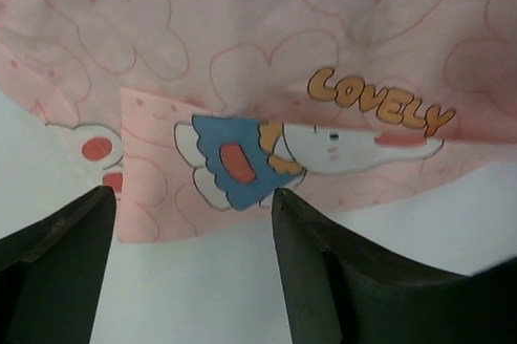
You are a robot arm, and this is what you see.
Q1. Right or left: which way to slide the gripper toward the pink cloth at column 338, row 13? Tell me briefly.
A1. Easy: right.

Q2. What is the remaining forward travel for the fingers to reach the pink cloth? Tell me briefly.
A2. 9.8 centimeters.

